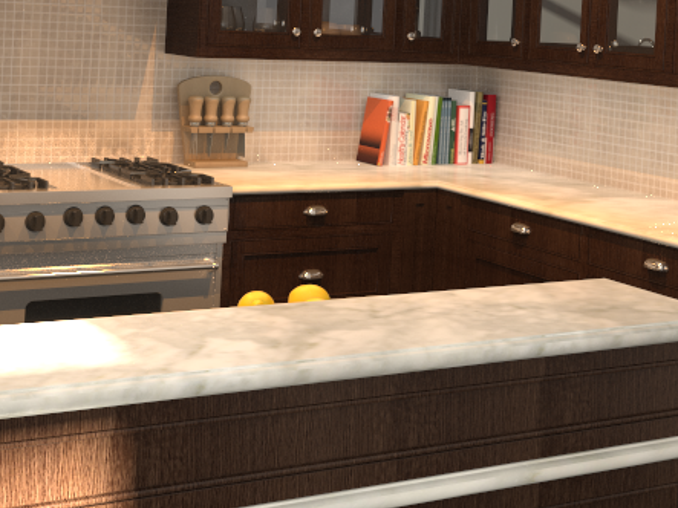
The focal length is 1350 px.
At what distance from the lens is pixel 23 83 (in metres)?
4.92

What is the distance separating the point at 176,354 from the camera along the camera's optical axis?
5.95ft

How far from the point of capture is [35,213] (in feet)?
14.3

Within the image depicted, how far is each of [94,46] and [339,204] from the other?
3.59ft

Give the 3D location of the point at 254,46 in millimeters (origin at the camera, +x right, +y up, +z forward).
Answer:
(-318, 774, 5040)

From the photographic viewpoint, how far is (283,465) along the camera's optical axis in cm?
185

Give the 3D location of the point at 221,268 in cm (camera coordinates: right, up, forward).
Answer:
(-41, -5, 478)

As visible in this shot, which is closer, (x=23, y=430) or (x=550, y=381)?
(x=23, y=430)

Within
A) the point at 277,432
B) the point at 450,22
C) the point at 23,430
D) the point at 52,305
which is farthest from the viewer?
the point at 450,22

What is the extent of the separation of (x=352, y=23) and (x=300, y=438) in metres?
3.58

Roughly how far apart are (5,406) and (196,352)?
0.30 meters

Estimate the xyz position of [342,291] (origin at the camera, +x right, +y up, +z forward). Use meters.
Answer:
(0.01, -0.13, 5.08)

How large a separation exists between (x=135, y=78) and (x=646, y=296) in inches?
125

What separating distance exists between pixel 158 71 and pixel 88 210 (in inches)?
36.4

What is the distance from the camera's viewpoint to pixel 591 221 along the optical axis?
14.6 ft

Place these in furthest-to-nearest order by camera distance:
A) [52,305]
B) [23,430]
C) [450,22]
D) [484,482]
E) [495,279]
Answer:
[450,22]
[495,279]
[52,305]
[484,482]
[23,430]

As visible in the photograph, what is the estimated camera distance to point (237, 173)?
16.7 feet

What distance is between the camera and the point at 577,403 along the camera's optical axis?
210 centimetres

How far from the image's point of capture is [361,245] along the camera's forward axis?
5.08m

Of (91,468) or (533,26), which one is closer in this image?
(91,468)

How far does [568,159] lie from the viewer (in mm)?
5460

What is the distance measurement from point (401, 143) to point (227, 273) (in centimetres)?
113

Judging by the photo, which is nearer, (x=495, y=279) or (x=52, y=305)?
(x=52, y=305)
